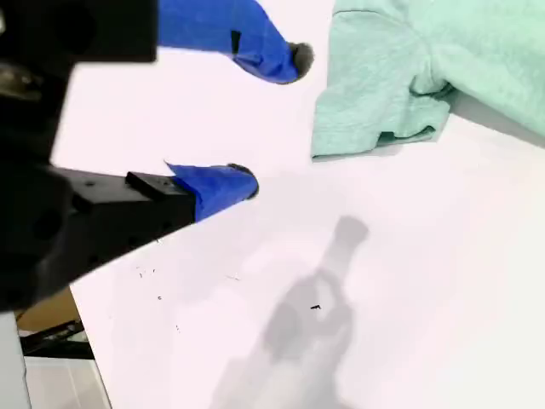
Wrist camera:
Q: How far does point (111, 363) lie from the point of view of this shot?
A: about 254 mm
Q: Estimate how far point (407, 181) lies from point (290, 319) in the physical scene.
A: about 94 mm
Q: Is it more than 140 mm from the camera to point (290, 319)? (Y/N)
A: Y
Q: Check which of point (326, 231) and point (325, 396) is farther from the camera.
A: point (326, 231)
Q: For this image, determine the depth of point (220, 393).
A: about 195 mm
